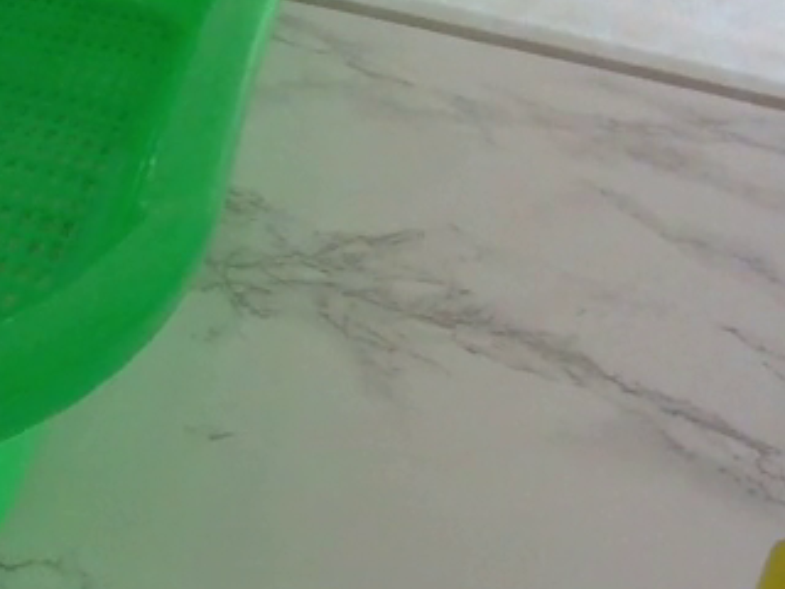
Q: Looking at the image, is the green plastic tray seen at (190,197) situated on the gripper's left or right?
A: left
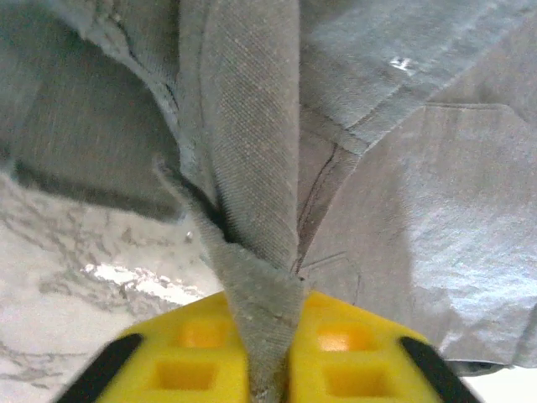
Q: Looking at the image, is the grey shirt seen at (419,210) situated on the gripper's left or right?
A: right
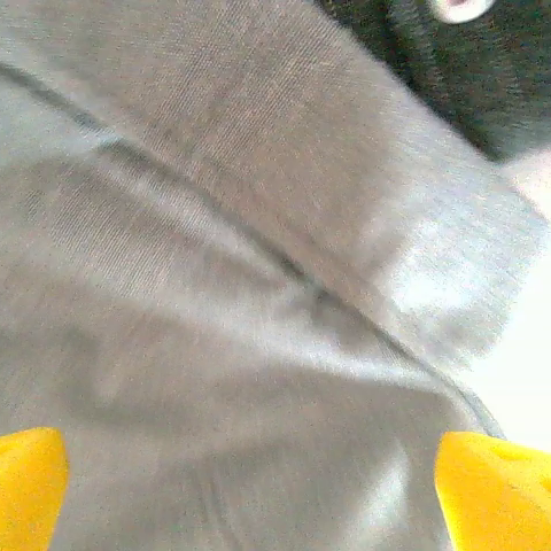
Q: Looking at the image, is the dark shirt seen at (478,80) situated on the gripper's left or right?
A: right
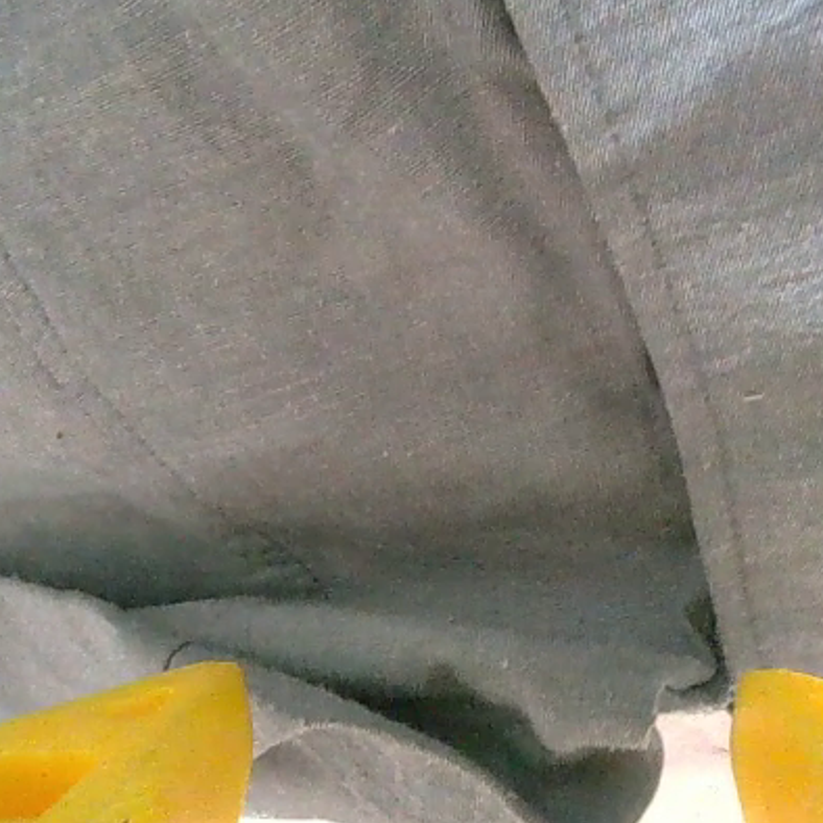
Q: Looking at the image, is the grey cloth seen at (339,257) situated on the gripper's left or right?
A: left
